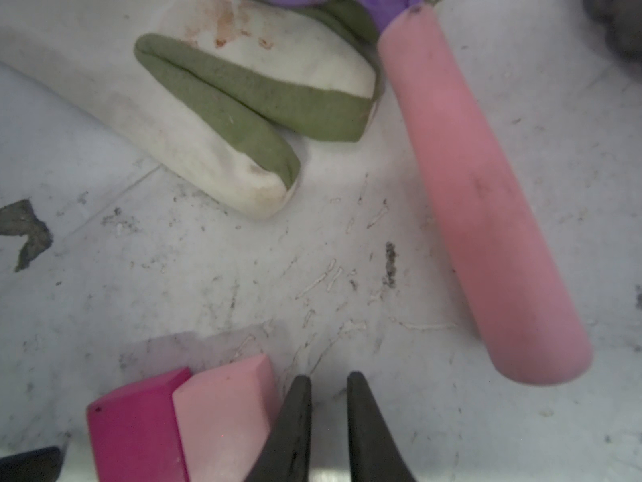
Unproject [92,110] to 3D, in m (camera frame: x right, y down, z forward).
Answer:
(-0.092, -0.049, 0.109)

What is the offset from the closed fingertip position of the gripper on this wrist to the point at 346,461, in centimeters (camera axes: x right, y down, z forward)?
(0.8, 2.6, 0.3)

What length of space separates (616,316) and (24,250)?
227mm

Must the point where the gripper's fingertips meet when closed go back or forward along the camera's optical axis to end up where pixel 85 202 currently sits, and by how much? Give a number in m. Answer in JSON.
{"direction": "forward", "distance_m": 0.018}

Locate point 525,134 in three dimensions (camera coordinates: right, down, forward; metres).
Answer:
(0.074, -0.036, 0.096)

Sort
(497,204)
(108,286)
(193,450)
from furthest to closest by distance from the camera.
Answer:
(108,286)
(193,450)
(497,204)

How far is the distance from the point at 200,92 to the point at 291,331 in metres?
0.09

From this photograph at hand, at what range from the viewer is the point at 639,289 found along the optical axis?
0.296 ft

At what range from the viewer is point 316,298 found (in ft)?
0.34

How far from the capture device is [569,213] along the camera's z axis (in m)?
0.09

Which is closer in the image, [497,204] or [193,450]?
[497,204]

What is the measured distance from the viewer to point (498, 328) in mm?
75

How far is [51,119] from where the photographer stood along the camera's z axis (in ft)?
0.39

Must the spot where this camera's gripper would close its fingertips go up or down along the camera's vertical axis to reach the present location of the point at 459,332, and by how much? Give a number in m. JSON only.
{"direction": "up", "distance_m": 0.017}

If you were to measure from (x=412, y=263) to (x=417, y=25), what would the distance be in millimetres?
68

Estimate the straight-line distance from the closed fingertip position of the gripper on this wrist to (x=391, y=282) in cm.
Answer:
4.2

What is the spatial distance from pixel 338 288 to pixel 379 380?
0.111ft

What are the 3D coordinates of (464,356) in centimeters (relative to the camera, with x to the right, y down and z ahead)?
(5.0, 3.8, 9.6)

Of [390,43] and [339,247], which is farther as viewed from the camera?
[339,247]

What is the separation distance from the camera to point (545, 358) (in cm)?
7.1

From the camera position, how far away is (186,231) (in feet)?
0.36

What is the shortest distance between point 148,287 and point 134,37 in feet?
0.30

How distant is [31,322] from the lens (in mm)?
115

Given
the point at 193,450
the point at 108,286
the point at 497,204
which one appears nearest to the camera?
the point at 497,204

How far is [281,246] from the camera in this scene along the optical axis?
104 millimetres

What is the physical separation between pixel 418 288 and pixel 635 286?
0.236 ft
